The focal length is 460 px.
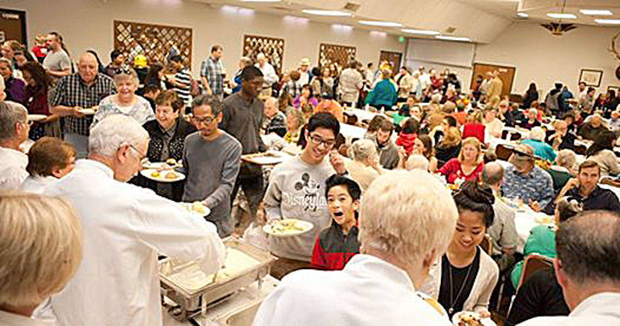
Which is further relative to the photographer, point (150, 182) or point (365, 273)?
point (150, 182)

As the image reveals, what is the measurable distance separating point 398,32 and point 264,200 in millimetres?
16565

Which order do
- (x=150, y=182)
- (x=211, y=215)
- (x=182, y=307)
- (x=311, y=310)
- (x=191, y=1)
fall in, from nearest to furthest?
(x=311, y=310) → (x=182, y=307) → (x=211, y=215) → (x=150, y=182) → (x=191, y=1)

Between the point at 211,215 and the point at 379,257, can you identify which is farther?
the point at 211,215

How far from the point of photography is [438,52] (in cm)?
2019

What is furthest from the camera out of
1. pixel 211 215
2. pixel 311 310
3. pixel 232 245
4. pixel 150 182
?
pixel 150 182

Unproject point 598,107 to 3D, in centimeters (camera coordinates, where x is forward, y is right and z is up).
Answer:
(1421, 885, 169)

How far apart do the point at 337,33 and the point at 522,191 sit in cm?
1340

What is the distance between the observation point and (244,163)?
478 centimetres

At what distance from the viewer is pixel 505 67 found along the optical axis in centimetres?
1850

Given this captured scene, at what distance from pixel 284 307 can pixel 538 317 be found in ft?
2.37

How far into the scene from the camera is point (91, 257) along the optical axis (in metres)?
1.62

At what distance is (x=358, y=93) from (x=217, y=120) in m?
8.58

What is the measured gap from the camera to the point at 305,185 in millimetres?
2912

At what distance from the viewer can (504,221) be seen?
3699 mm

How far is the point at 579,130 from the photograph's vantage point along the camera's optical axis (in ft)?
29.1

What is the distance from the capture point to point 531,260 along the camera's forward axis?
3145 millimetres

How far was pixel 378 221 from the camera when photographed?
3.94ft

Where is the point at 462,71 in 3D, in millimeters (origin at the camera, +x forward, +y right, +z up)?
(19938, 6558, 3931)

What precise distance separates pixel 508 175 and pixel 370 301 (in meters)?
4.40

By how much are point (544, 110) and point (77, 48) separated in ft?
42.0

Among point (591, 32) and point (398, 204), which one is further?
point (591, 32)

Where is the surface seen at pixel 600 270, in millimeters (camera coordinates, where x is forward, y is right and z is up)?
(1335, 838, -311)
